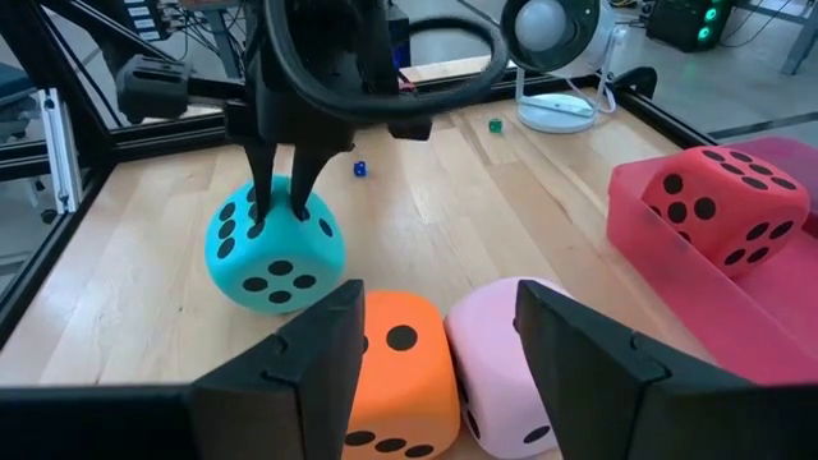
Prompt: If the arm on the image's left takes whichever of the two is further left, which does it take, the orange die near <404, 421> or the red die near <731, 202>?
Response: the orange die

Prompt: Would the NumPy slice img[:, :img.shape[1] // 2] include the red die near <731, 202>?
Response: no

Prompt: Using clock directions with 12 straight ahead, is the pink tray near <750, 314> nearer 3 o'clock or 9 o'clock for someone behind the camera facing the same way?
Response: 3 o'clock

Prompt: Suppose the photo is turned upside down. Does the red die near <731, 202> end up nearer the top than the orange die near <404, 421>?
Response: no

